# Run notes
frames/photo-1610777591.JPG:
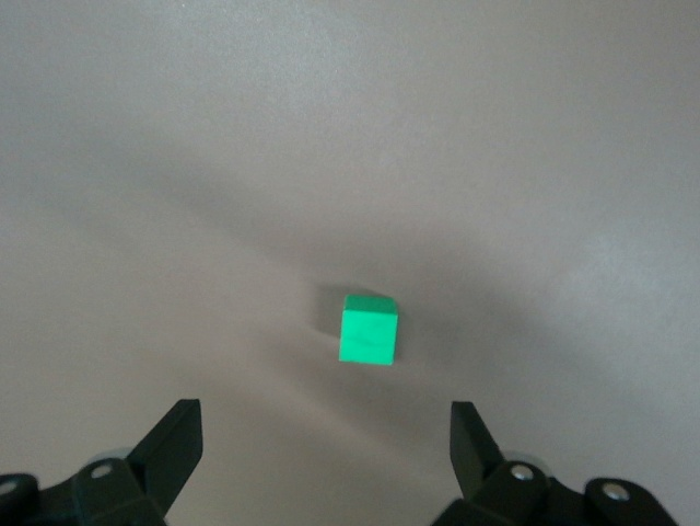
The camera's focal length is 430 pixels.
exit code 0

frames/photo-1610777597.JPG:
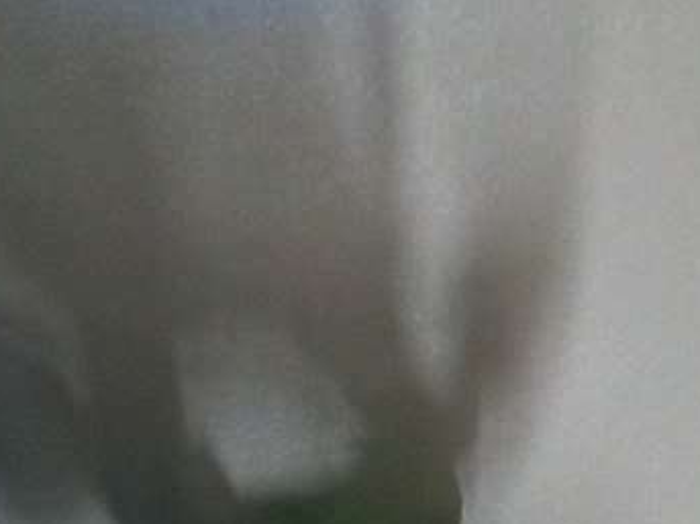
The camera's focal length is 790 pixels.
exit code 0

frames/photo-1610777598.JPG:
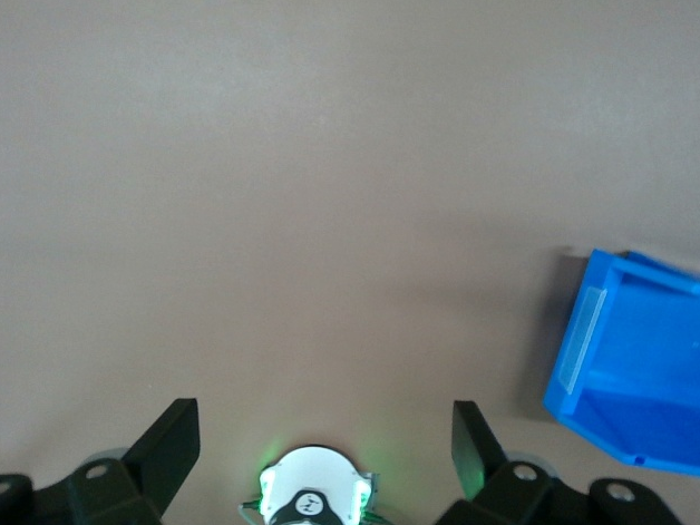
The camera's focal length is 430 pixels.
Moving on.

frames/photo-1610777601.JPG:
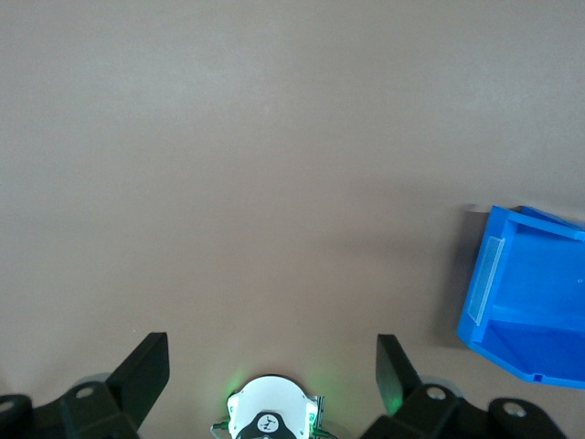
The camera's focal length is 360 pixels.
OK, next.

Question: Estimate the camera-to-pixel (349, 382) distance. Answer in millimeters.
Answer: 686

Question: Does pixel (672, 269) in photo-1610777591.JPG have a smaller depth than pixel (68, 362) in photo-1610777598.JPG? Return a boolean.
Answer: true

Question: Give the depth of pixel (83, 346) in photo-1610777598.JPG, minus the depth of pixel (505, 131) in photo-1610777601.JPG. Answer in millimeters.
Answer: 133

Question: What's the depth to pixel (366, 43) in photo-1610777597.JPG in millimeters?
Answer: 135

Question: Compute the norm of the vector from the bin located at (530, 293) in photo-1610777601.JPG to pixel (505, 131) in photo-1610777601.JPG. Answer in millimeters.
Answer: 279

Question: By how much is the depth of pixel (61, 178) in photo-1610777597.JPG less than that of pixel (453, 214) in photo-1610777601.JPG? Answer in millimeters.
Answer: 451

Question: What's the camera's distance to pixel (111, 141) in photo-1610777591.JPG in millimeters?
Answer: 260

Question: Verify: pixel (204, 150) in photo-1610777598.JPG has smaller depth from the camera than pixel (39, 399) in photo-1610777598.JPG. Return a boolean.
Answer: true

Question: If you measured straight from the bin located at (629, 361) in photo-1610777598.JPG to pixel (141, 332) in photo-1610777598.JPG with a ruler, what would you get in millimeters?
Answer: 723

